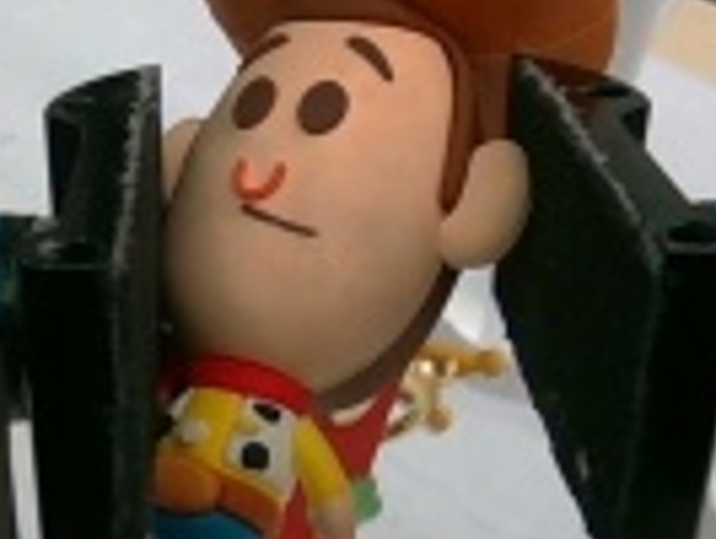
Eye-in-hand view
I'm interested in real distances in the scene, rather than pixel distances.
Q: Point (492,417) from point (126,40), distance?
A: 193 millimeters
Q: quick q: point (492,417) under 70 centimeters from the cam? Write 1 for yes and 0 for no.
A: 1
